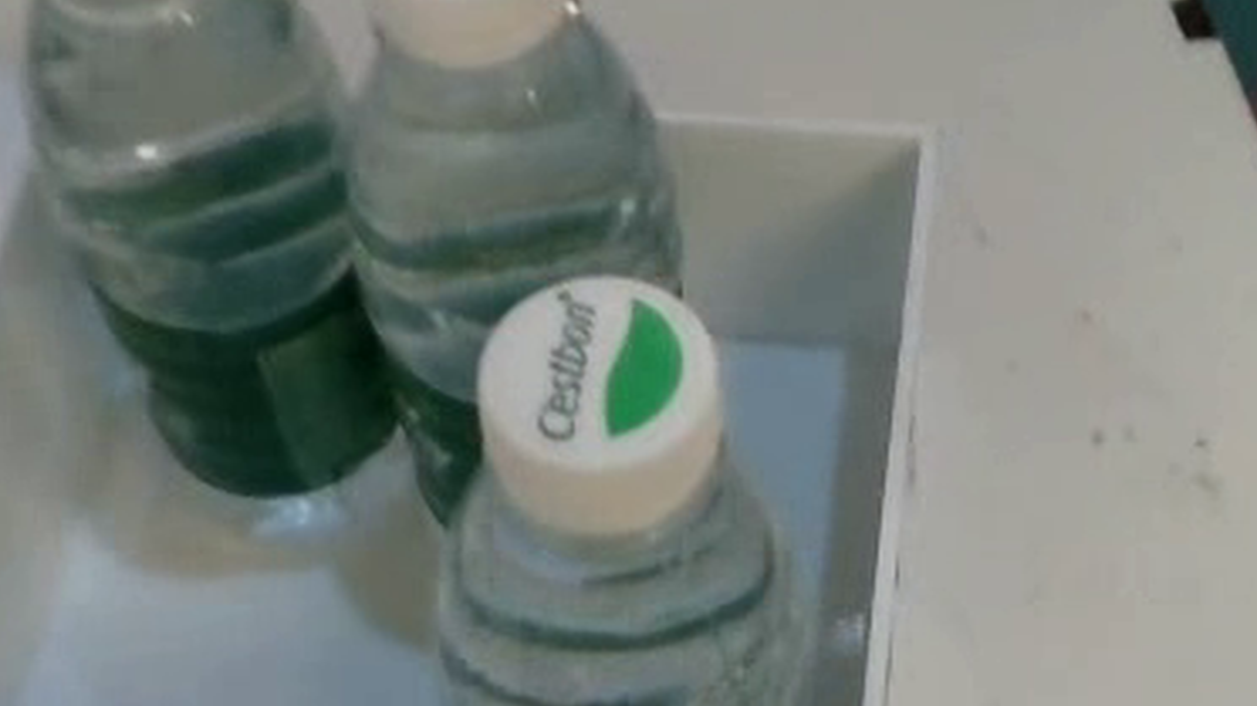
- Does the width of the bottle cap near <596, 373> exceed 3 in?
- No
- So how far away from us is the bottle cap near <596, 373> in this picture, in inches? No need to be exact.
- 11 in
